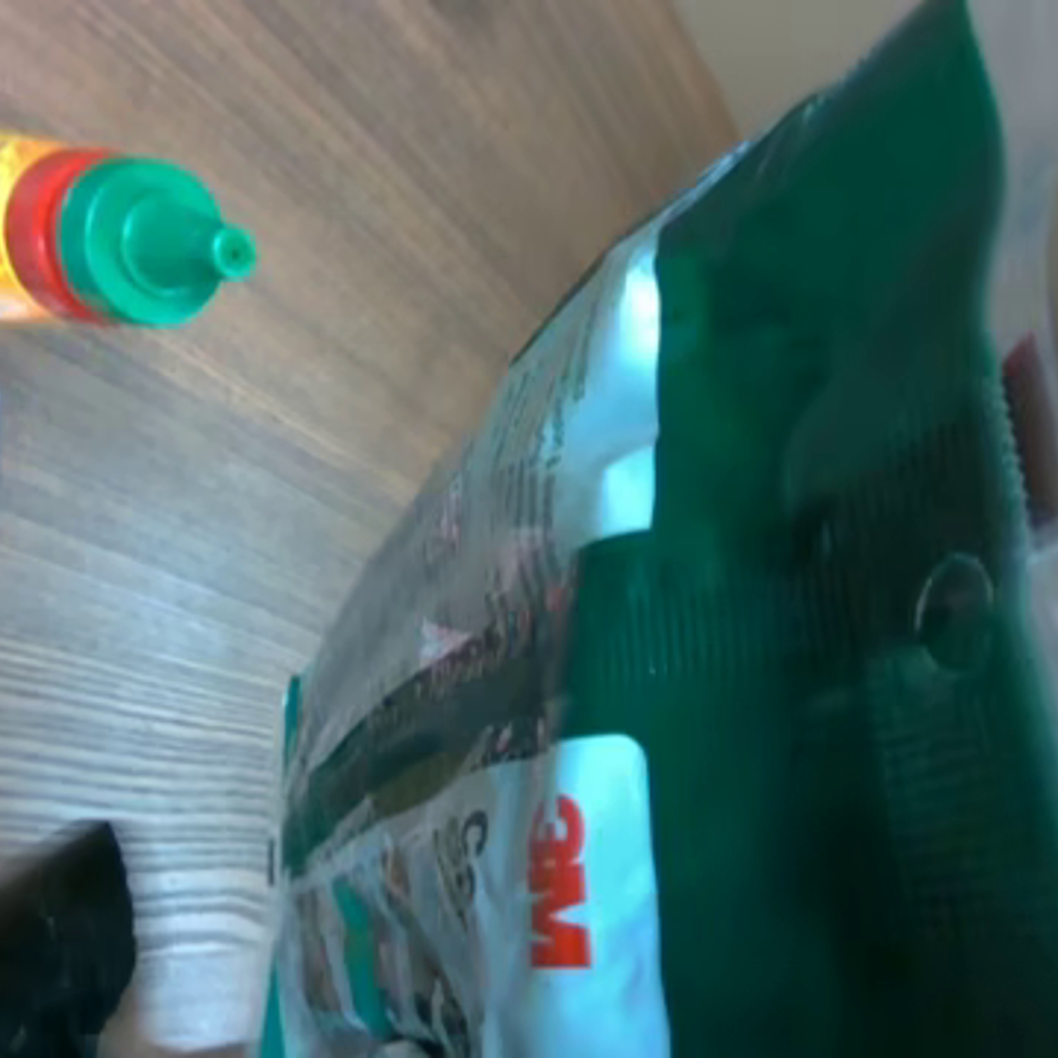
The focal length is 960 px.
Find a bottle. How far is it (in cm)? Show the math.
Position in the image: (1, 224)
Edge pixels: (38, 320), (46, 141)
Size in pixels = √((46 − 38)² + (320 − 141)²) = 179 px
Physical size ≈ 4.6 cm
Distance = focal length × physical size / size in pixels = 960 × 4.6 / 179 = 24.7 cm
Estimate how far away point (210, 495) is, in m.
0.445
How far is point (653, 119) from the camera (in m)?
0.659
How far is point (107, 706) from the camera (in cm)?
42.7
